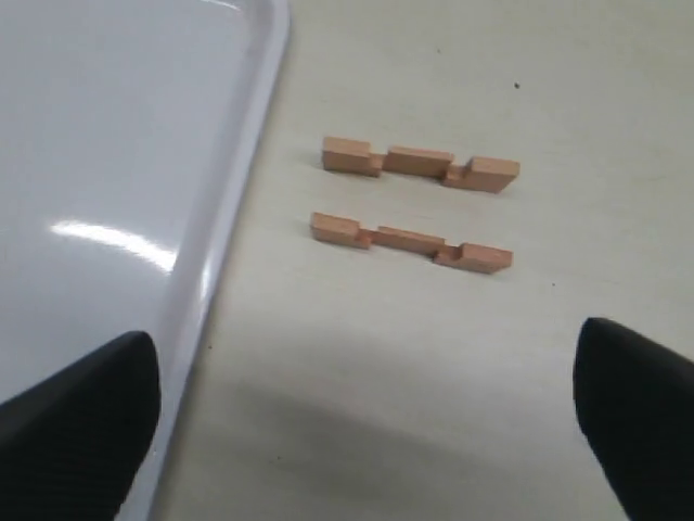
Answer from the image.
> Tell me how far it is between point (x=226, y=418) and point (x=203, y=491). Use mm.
Roughly 26mm.
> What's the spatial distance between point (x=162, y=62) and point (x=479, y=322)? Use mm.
Roughly 173mm.
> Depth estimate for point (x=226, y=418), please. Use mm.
Roughly 202mm.
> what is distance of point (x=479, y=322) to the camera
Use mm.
Roughly 214mm.
